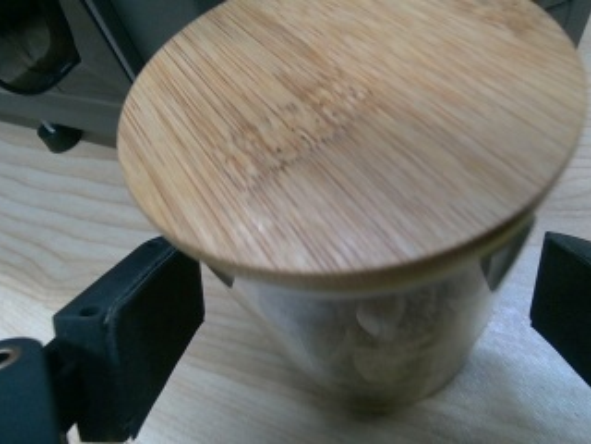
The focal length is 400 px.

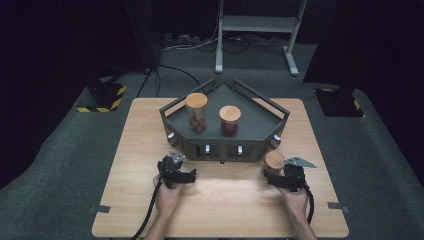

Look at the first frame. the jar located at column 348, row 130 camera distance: 0.05 metres
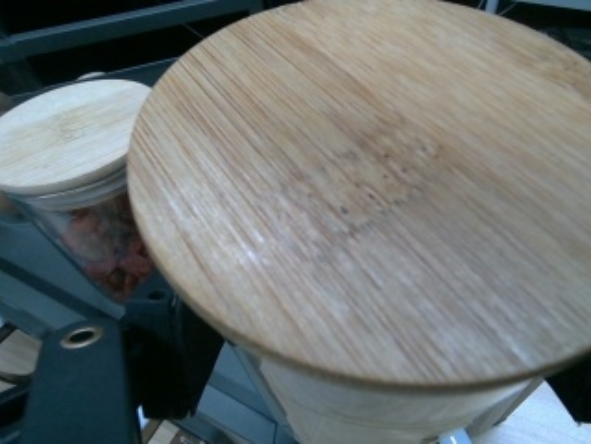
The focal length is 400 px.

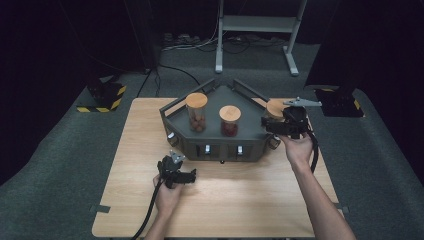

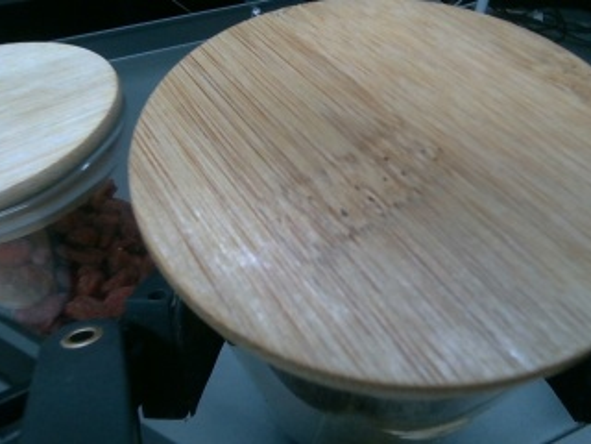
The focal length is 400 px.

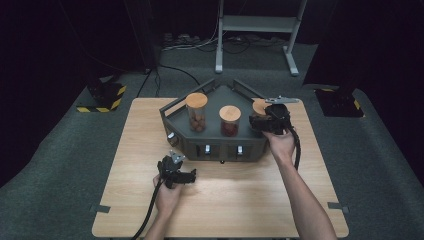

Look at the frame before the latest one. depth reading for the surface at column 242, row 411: 0.13 metres
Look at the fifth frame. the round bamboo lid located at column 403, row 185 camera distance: 0.06 metres
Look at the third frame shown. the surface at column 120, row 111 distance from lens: 0.16 metres
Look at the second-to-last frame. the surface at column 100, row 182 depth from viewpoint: 0.10 metres
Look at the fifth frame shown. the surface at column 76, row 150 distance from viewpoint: 0.09 metres
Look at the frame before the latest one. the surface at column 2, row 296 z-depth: 0.11 metres
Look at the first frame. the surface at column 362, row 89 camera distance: 0.06 metres
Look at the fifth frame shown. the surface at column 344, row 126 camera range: 0.07 metres
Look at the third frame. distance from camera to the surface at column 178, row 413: 0.09 metres
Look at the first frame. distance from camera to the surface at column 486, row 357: 0.11 metres
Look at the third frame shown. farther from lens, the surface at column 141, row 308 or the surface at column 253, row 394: The surface at column 253, row 394
